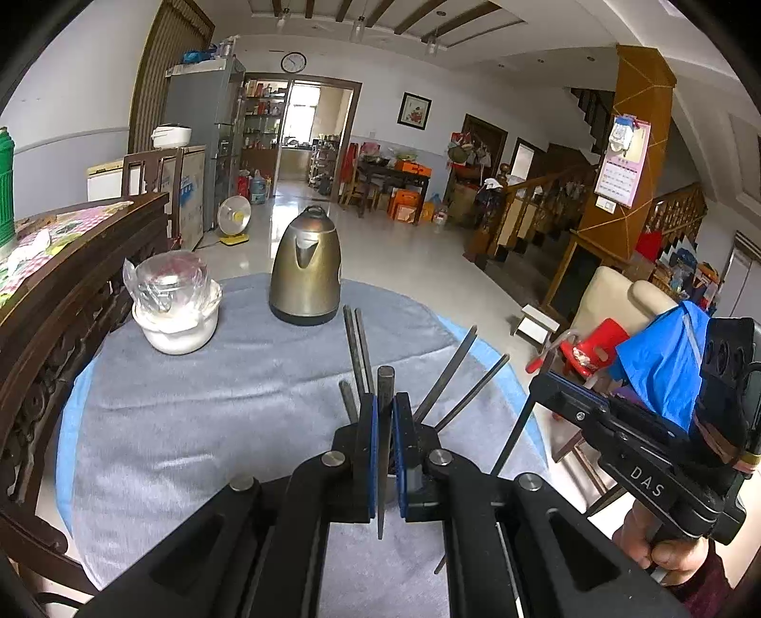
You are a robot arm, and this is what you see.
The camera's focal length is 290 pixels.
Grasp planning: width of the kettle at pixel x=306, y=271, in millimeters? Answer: about 137 mm
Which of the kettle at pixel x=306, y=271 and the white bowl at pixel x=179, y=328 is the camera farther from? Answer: the kettle
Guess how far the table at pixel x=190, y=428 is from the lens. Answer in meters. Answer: about 0.339 m
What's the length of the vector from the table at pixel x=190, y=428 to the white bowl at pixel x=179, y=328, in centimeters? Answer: about 16.0 cm
